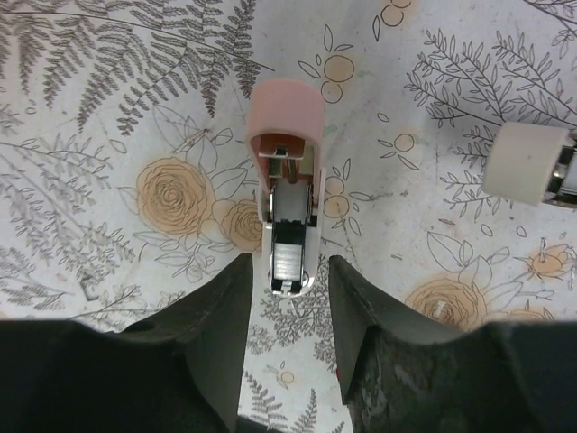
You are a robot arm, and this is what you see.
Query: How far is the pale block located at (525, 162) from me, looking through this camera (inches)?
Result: 3.6 inches
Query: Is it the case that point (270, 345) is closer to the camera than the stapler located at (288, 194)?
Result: No
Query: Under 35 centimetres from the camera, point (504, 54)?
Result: Yes
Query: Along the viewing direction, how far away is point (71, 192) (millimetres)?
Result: 180 millimetres
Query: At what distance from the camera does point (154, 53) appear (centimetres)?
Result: 15.7 centimetres
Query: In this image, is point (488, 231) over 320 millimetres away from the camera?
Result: No
